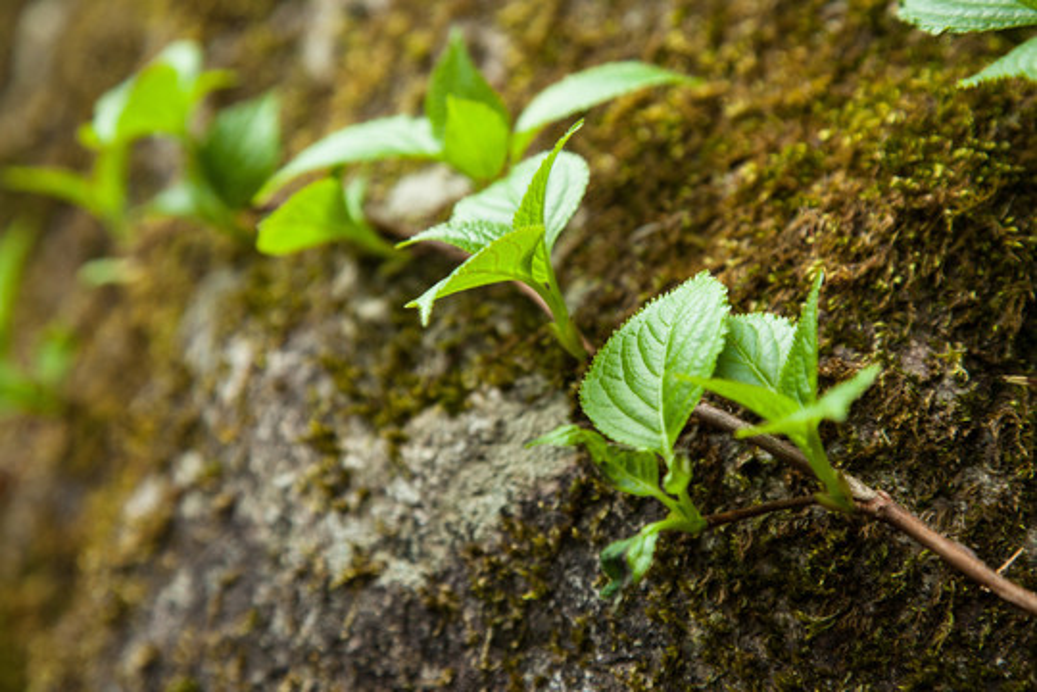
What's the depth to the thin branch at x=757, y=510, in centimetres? Close to 12.8 centimetres.
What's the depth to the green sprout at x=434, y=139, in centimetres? Close to 17.1 centimetres.
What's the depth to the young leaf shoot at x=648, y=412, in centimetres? Close to 12.7 centimetres.
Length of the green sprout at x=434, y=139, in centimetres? It measures roughly 9.0 centimetres.
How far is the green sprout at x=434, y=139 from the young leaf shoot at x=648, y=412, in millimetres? That's roughly 77 millimetres.
